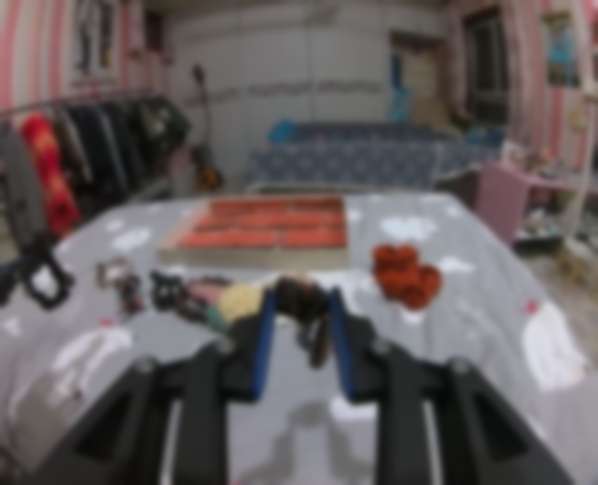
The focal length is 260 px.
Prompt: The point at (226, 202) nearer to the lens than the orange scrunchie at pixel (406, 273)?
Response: No

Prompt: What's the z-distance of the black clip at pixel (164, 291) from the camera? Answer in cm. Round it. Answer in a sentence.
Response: The black clip at pixel (164, 291) has a depth from the camera of 35 cm.

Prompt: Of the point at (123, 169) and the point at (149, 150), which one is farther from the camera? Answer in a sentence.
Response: Seen from the camera, of the point at (149, 150) and the point at (123, 169) the further one is the point at (149, 150).

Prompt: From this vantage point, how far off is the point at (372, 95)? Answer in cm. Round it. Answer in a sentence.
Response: The estimated depth of the point at (372, 95) from the camera is 309 cm.

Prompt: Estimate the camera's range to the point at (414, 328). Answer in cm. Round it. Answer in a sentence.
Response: As far as I can tell, the point at (414, 328) is 27 cm from the camera.

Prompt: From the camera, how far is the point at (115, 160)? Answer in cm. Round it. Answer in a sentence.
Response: The point at (115, 160) appears at a camera distance of 154 cm.

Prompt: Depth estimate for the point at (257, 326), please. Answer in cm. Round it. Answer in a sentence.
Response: In camera coordinates, the point at (257, 326) has a depth of 9 cm.

